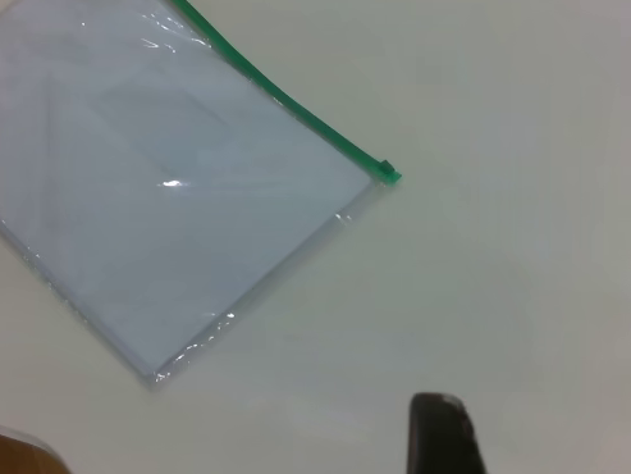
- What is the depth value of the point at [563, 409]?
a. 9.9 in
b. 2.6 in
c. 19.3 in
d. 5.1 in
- c
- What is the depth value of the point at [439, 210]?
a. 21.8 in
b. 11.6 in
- a
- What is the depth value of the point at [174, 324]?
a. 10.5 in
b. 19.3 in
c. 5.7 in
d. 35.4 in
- b
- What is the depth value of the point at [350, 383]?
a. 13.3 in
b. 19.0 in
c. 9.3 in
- b
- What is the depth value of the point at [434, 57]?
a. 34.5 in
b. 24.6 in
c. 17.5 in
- b
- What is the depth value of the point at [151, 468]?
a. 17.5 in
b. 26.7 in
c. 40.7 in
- a
